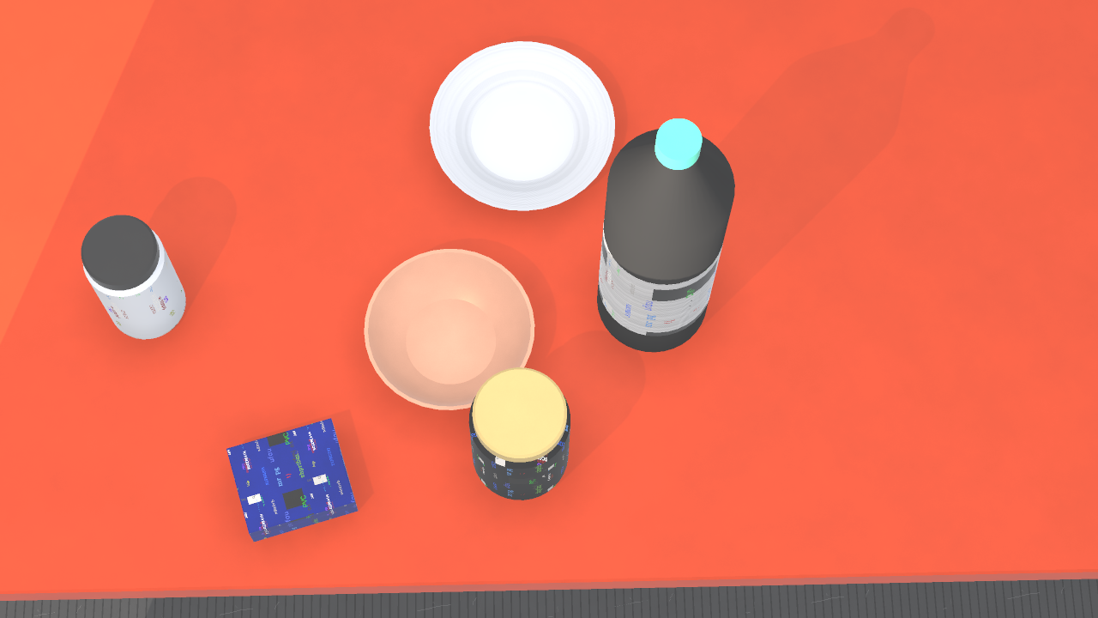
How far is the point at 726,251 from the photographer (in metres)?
1.620

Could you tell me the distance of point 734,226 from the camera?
1.628 m

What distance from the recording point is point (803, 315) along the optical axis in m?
1.603

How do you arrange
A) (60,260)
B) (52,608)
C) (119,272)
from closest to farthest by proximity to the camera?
1. (119,272)
2. (60,260)
3. (52,608)

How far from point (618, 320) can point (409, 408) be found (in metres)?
0.178

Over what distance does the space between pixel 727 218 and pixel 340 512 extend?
384mm

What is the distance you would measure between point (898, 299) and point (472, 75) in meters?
0.391

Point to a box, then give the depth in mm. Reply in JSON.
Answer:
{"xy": [292, 480], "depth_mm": 1523}

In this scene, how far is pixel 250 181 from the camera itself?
1.637 metres

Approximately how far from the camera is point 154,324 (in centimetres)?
156.0

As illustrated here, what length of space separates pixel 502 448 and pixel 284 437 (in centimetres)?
19.2

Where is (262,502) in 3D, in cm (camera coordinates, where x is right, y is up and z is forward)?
(-21.6, -14.6, 151.7)

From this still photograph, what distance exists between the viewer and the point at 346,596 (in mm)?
2316

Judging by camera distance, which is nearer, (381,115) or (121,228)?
(121,228)

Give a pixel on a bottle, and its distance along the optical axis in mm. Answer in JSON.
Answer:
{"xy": [662, 235], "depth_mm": 1367}

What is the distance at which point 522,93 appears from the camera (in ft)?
5.449

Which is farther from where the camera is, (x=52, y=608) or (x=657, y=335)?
(x=52, y=608)

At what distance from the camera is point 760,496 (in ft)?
5.095

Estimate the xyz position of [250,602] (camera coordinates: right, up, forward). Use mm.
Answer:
(-343, -338, 2313)
